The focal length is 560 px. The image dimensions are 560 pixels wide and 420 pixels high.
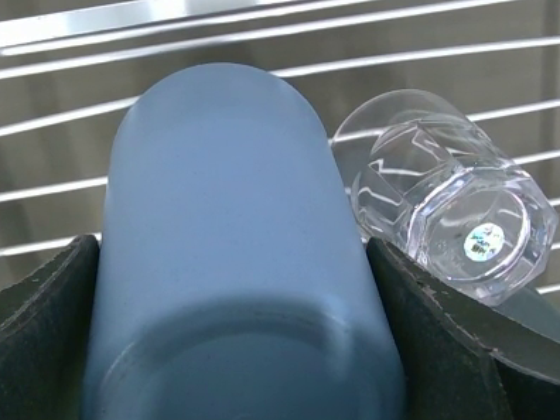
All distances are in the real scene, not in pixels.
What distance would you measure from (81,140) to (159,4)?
0.122m

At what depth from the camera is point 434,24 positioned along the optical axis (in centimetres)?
26.1

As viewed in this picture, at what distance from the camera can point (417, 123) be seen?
19.2 cm

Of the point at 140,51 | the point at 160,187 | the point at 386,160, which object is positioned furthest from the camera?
the point at 140,51

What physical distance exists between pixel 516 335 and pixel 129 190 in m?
0.093

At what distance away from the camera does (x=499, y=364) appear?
0.077m

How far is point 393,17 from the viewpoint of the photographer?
0.255m

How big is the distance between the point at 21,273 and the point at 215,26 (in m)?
0.155

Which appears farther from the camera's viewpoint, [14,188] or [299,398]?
[14,188]

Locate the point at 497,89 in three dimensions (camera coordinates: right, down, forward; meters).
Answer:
(0.109, -0.061, 0.279)

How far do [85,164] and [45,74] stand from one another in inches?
1.77

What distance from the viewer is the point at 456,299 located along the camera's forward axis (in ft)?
0.346

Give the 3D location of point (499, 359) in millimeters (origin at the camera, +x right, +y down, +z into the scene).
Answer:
(30, 20, 78)

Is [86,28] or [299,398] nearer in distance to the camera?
[299,398]

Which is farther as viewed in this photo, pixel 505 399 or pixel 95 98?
pixel 95 98

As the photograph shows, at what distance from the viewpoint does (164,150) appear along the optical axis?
0.472 ft

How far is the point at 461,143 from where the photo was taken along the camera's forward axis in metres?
0.179

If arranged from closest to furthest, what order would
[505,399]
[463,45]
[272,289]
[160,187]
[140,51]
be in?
[505,399] < [272,289] < [160,187] < [140,51] < [463,45]

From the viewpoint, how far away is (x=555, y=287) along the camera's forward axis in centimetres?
32.6

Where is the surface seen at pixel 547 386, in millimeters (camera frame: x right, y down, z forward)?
(30, 20, 65)

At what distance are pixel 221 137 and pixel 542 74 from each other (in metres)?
0.207

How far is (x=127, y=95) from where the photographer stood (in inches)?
9.73

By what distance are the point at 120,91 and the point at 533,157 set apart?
214 mm
